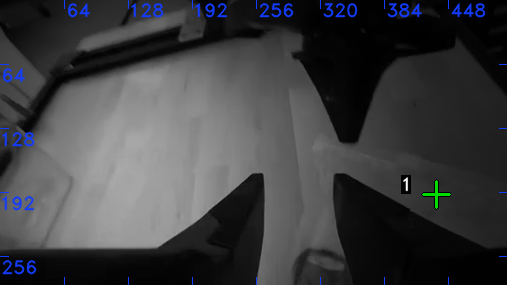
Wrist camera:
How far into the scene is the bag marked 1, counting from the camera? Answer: 286 mm.
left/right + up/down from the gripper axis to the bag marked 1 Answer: Right: 148 mm, then down: 94 mm.
